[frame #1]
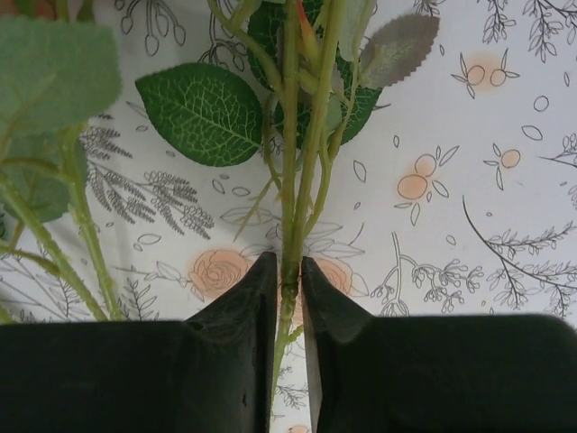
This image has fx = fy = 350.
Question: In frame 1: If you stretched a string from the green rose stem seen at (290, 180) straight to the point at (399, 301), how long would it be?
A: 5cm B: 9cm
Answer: B

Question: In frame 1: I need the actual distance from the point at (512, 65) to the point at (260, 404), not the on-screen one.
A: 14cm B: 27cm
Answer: A

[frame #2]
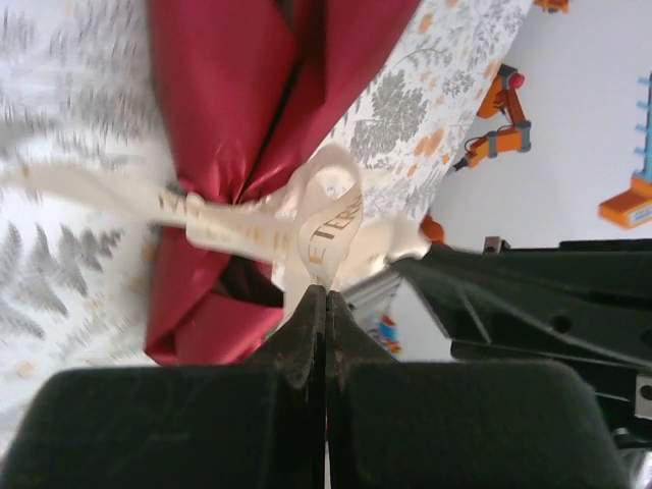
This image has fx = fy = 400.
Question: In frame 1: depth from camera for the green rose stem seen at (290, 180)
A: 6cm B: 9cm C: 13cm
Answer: C

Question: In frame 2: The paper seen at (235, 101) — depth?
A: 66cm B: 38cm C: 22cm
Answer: C

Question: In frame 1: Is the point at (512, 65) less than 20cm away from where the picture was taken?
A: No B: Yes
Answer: B

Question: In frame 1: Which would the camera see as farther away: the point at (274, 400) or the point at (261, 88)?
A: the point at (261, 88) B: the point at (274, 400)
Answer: B

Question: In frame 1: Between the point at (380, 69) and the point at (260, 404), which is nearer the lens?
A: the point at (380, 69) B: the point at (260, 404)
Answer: B

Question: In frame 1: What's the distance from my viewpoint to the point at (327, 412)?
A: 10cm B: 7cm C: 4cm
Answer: B

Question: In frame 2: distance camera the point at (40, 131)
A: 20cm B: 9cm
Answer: A

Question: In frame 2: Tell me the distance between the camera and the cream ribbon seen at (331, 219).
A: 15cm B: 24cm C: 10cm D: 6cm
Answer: A

